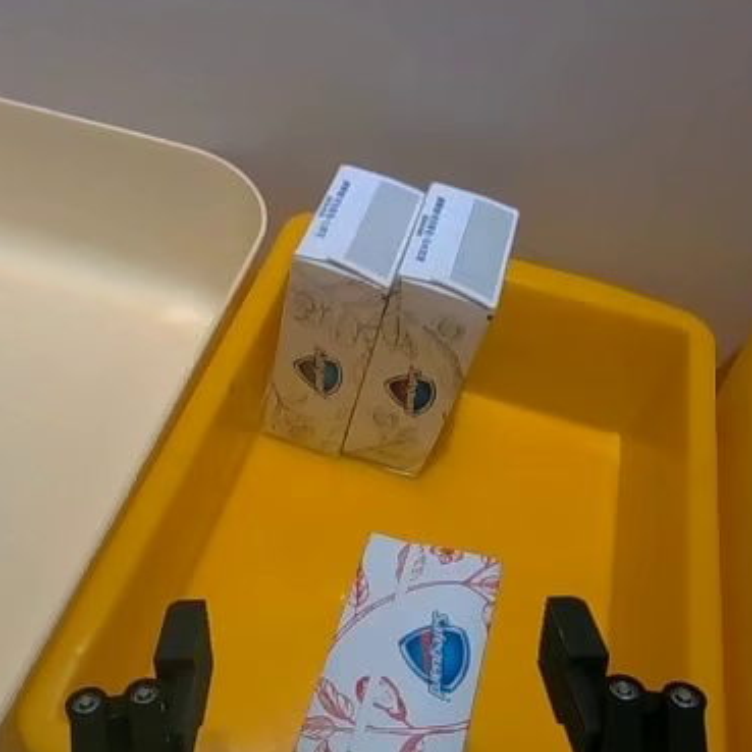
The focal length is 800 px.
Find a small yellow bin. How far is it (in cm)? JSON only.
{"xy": [571, 473], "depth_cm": 35.4}
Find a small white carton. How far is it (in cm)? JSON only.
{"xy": [353, 245], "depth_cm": 27.3}
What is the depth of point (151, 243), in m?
0.38
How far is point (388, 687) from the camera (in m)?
0.18
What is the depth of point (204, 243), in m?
0.37
